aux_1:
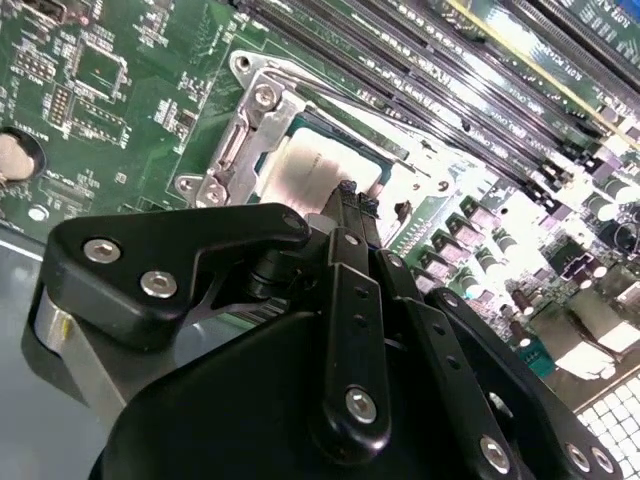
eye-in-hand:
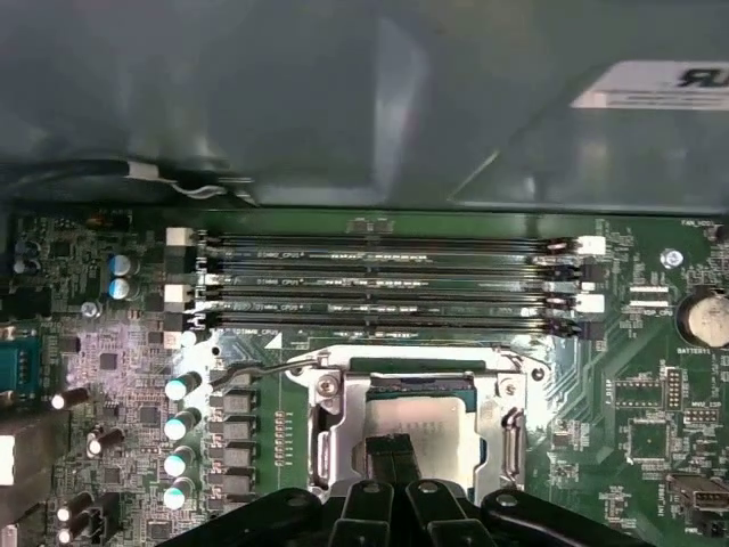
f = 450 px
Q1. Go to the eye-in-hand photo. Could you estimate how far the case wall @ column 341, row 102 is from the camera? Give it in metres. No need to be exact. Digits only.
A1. 0.08

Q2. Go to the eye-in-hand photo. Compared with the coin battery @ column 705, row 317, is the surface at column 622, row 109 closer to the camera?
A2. yes

